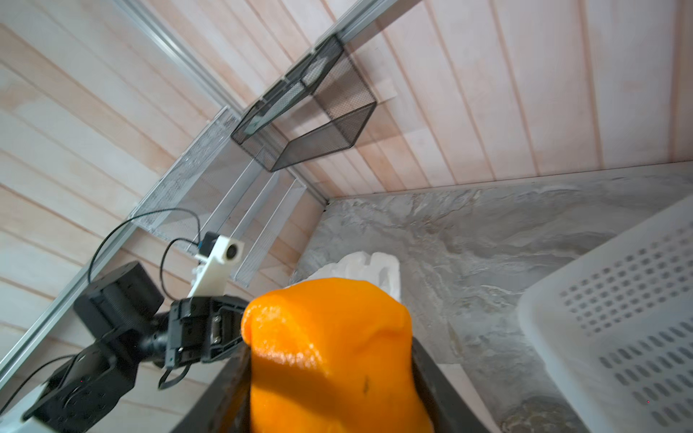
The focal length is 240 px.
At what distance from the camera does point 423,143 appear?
20.7 inches
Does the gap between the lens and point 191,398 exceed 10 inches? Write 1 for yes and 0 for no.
1
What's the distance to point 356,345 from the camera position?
3.0 inches
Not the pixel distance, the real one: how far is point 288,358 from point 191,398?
32.5 inches
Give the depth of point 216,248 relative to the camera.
11.4 inches
